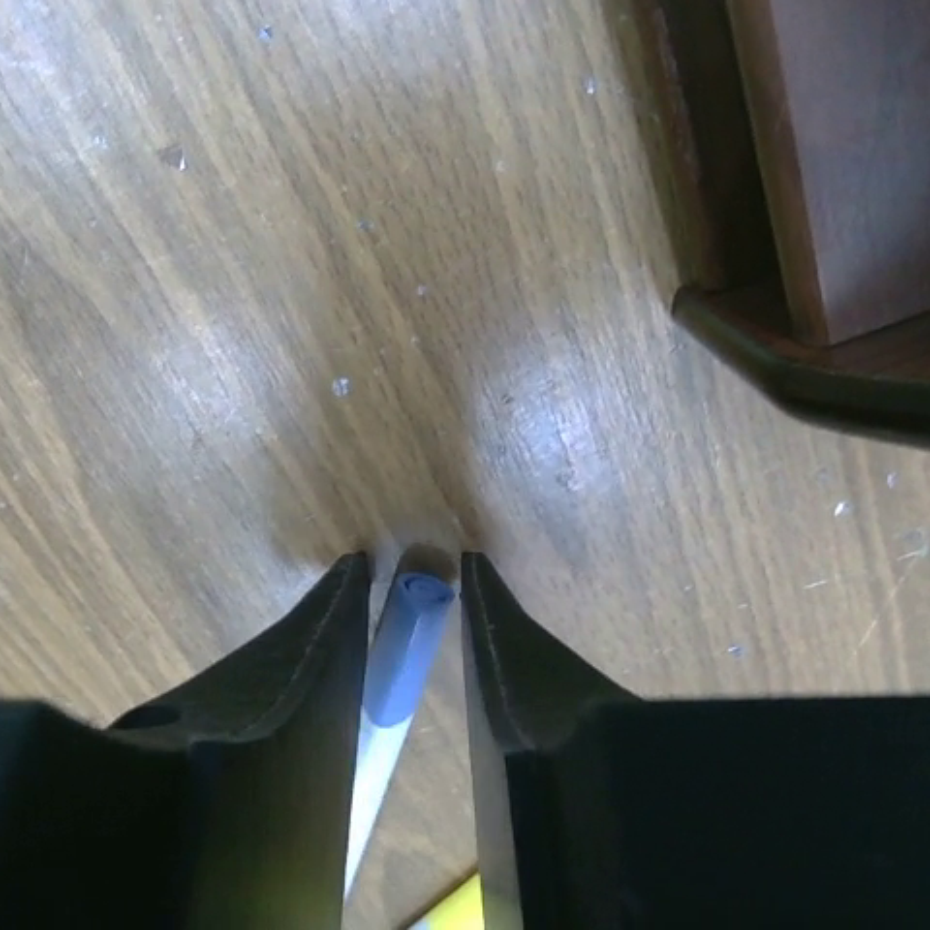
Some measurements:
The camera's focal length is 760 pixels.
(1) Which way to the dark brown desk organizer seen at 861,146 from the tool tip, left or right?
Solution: Right.
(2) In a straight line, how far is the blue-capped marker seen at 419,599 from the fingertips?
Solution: 6 mm.
